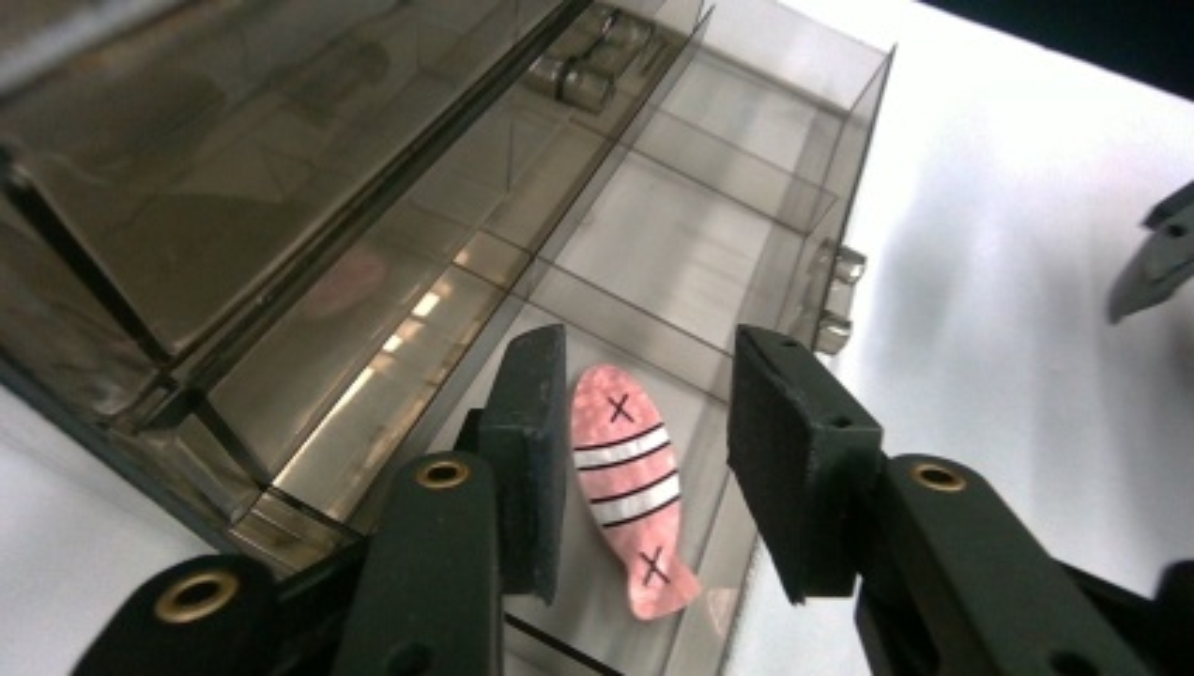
**Question:** what length is the small pink fish
1. 0.098 m
2. 0.055 m
**Answer:** 2

**Question:** Estimate the small pink fish's real width, not how big it looks in the image.
1. 0.082 m
2. 0.040 m
3. 0.167 m
4. 0.020 m
**Answer:** 4

